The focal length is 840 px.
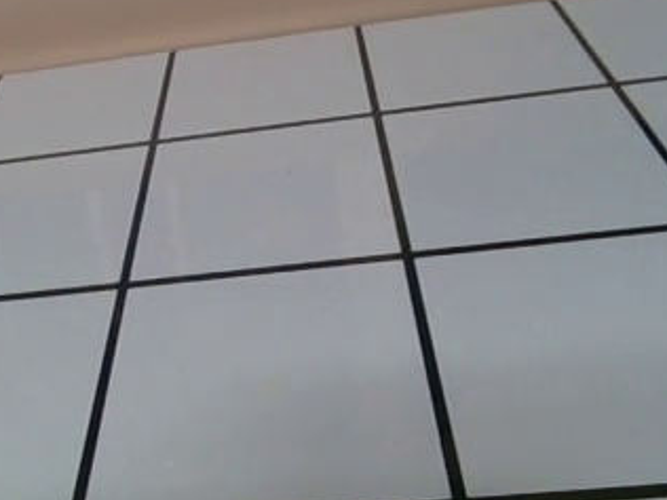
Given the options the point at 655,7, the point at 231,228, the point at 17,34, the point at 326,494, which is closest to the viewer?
the point at 326,494

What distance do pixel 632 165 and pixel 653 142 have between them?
0.019 m

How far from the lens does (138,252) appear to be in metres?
0.306

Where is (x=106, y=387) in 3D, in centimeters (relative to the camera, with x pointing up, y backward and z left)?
(-4.2, -25.1, 7.0)

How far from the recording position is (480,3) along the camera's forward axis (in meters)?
0.482

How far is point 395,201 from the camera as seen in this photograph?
12.42 inches

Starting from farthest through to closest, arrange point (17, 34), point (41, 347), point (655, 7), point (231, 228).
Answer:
point (17, 34)
point (655, 7)
point (231, 228)
point (41, 347)

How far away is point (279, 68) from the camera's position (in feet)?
1.360

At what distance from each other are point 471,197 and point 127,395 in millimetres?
144

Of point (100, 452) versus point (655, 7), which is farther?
point (655, 7)

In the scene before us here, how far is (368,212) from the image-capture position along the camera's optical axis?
31.2 cm

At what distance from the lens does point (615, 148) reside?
33.0 cm

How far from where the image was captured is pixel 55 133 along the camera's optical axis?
0.385 metres

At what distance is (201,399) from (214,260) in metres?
0.066

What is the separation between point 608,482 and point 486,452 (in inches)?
1.16

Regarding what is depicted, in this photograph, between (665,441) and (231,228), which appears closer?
(665,441)

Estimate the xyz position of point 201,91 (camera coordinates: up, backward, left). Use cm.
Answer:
(7.7, -40.3, 6.5)

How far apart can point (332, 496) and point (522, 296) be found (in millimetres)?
93

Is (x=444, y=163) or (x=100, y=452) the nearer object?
(x=100, y=452)

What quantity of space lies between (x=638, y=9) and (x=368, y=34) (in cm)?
13.0

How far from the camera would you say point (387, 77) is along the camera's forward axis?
1.294 feet

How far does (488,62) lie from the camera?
397 millimetres

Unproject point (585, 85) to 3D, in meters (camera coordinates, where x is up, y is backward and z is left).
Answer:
(0.070, -0.370, -0.106)
